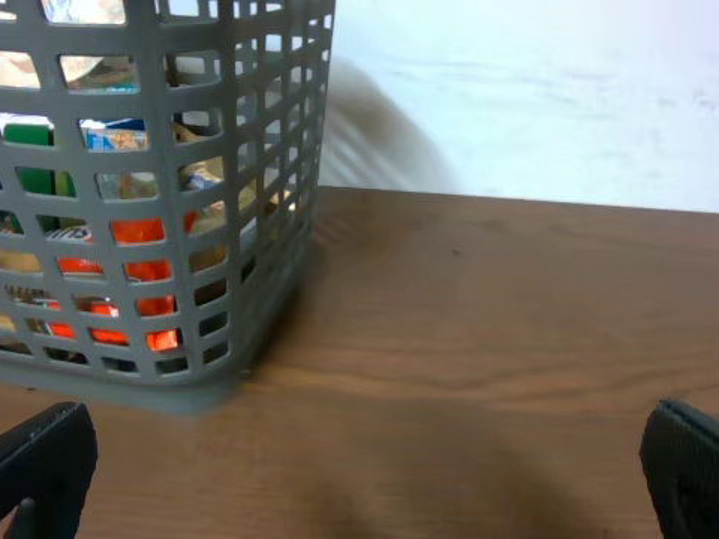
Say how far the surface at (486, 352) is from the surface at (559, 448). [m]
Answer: 0.091m
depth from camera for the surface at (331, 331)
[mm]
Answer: 390mm
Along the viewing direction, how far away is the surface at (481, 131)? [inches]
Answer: 22.8in
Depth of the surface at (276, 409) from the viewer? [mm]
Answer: 322mm
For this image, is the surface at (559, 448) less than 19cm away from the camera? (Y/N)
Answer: N
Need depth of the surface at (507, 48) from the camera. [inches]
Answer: 20.8in
